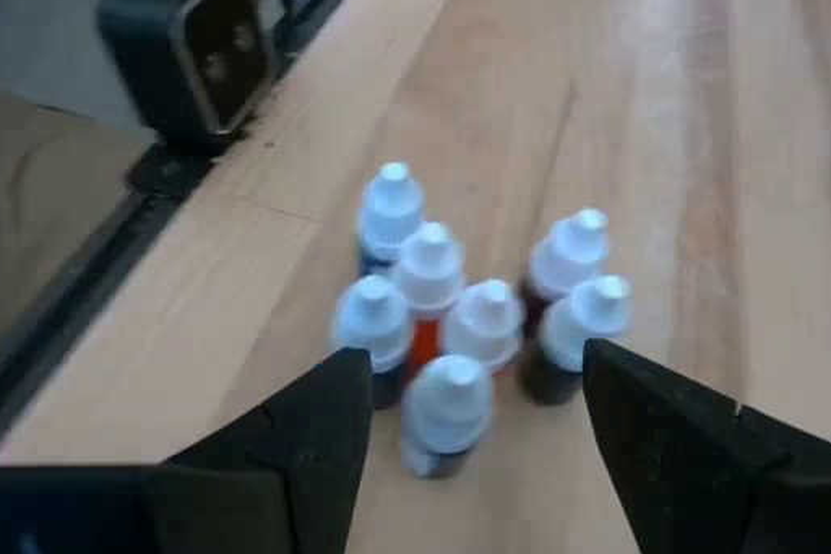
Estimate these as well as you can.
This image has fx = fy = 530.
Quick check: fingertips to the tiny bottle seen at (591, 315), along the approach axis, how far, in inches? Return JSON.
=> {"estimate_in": 0.3}
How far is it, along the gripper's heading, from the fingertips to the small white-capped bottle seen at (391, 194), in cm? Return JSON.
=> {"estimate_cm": 3.3}
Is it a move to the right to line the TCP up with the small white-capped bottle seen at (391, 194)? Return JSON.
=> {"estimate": false}
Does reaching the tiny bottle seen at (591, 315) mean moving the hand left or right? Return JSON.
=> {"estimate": "right"}
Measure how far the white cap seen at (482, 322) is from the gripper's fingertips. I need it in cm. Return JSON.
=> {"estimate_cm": 0.8}
